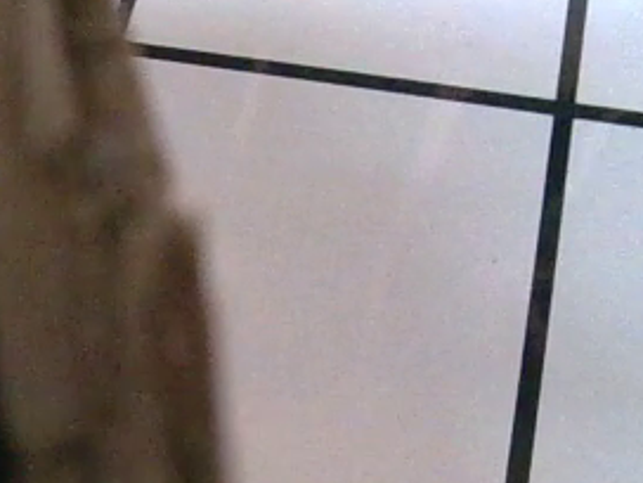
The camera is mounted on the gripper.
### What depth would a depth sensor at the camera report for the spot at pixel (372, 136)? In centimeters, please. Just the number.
20.6

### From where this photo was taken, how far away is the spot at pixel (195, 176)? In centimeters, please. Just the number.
19.9

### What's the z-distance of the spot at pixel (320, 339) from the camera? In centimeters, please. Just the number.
18.0

